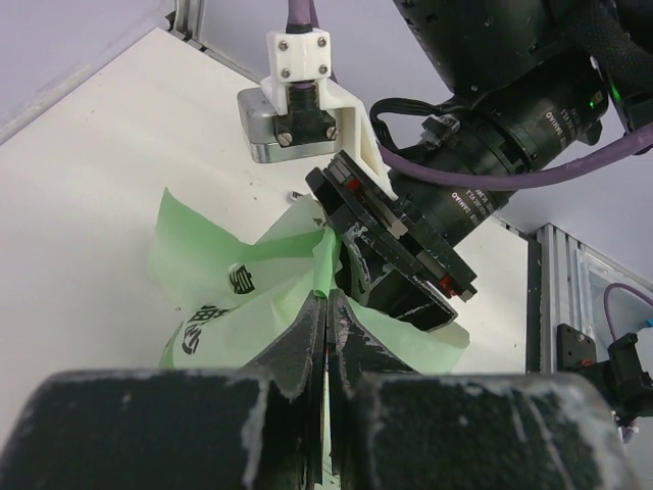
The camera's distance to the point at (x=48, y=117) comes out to 45.2 cm.
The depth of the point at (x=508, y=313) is 59.7 cm.
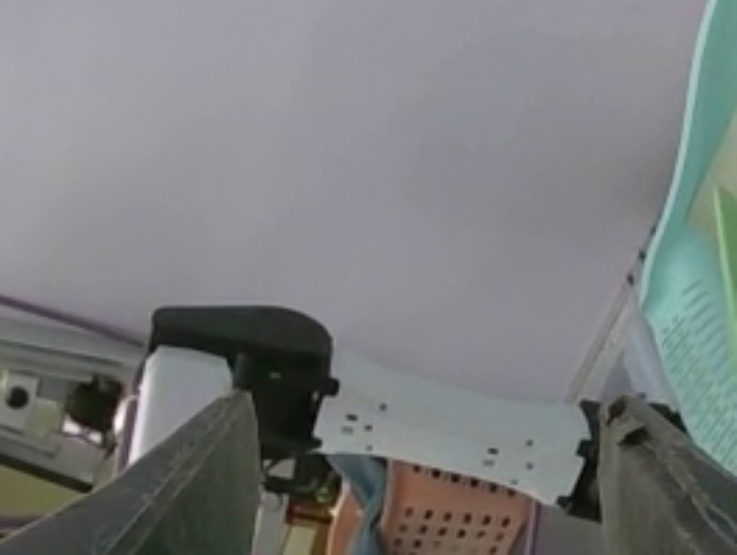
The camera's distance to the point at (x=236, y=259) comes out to 108.1 cm.
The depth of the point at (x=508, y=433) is 76.8 cm.
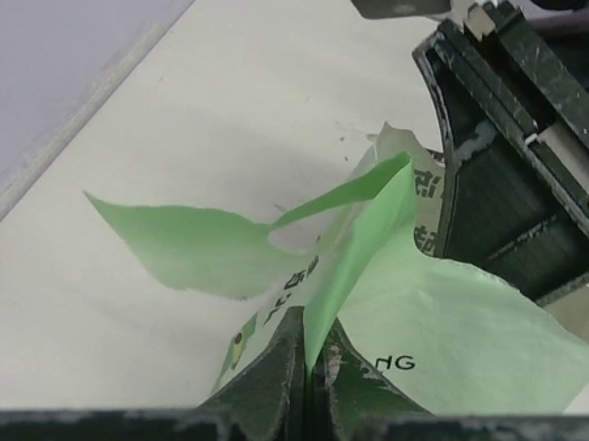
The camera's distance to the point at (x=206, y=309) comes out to 42.8 cm.
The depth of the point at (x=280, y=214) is 46.3 cm.
